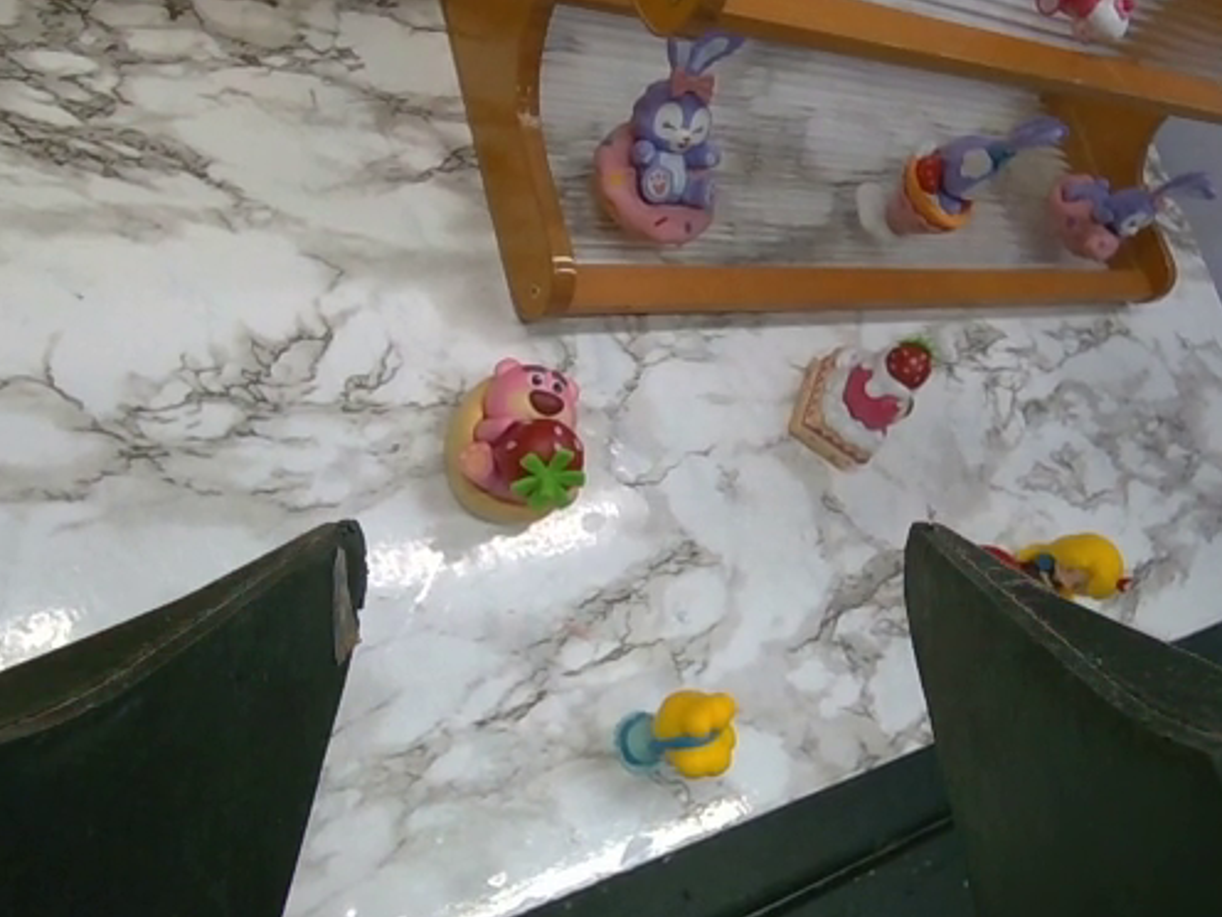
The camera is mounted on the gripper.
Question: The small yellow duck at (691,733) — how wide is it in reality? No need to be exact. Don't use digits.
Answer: Three centimetres.

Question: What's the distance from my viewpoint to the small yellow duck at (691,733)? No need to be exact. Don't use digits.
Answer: Thirty-four centimetres.

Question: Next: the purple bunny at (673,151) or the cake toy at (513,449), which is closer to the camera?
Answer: The cake toy.

